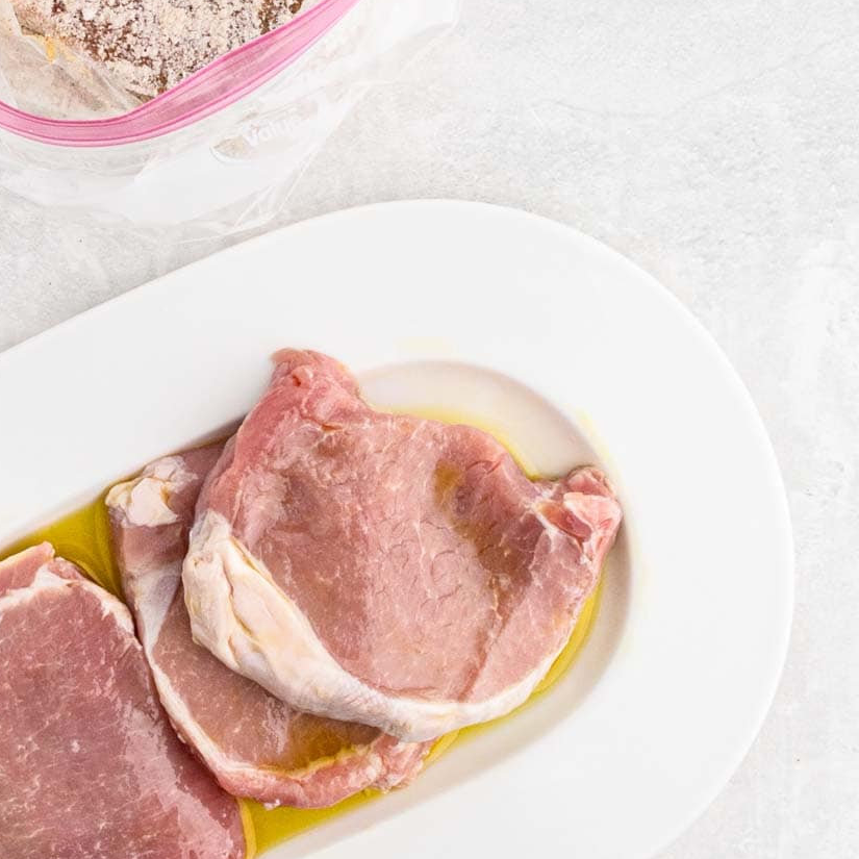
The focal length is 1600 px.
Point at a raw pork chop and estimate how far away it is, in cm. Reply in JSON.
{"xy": [385, 559], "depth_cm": 52.3}
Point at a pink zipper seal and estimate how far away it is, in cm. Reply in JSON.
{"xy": [188, 89], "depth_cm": 47.3}
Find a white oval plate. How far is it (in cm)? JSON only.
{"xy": [392, 855], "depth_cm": 53.7}
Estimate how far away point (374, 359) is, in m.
0.535
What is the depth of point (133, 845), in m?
0.527
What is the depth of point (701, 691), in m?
0.539
